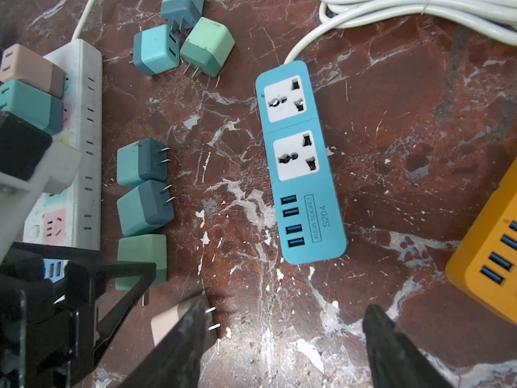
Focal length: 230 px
camera to the teal plug at pixel 146,210 distance pls
=> 229 millimeters
camera to the white power strip at pixel 62,222 distance pls
=> 254 millimeters
camera to the blue power strip at pixel 312,234 distance pls
=> 177 millimeters
how far away is the white power strip at pixel 62,222 from the blue power strip at pixel 312,234
=> 272 millimeters
Does the blue power strip at pixel 312,234 measure less than 70 millimeters from side to side? True or false?
=> True
